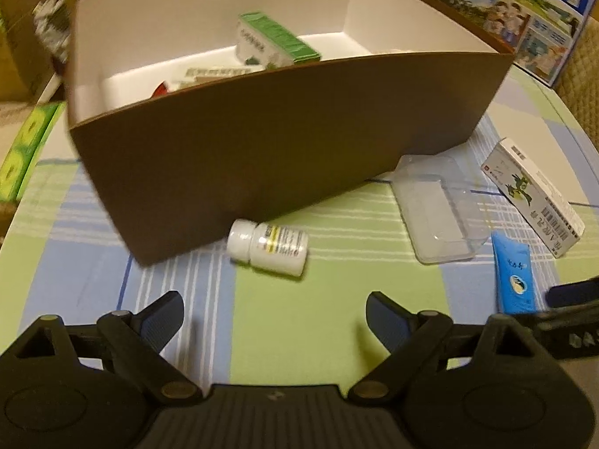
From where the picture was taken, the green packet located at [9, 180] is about 44.6cm away.
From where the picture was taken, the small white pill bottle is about 19.2cm away.
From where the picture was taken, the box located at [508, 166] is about 25.7cm away.
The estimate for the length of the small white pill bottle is 4.7cm.
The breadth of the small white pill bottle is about 2.7cm.
